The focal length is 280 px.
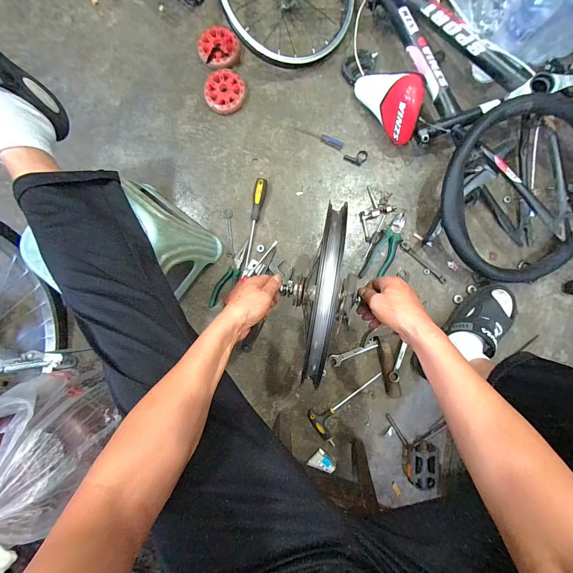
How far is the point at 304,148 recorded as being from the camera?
2.349 ft

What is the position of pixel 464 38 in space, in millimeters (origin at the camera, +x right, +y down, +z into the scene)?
(381, -529, 614)

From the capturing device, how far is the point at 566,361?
677mm

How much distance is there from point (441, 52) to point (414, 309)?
2.283 feet

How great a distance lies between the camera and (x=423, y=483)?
661 millimetres

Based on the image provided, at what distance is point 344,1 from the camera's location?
68.7 cm

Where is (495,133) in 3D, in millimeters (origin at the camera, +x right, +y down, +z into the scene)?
(506, -369, 689)

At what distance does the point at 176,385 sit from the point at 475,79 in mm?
923

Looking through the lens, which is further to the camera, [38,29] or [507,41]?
[38,29]

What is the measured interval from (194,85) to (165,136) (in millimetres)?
146

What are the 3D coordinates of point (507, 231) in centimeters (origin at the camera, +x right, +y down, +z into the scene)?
(52.4, -13.0, 67.0)

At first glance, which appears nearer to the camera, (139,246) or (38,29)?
(139,246)

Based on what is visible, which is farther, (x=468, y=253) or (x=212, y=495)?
(x=468, y=253)

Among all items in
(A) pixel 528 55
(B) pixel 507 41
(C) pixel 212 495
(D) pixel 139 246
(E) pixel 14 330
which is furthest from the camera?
(E) pixel 14 330

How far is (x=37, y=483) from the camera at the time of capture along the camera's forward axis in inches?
15.38

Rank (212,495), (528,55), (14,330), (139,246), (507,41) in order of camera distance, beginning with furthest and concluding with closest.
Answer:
1. (14,330)
2. (528,55)
3. (507,41)
4. (139,246)
5. (212,495)

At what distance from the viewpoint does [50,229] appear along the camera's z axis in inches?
17.48

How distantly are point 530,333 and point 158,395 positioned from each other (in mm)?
831

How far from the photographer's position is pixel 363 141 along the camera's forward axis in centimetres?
70.5

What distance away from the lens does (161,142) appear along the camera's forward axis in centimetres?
73.9

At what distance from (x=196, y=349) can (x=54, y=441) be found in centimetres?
26.3

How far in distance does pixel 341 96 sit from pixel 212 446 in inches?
31.50

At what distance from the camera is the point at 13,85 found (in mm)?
467
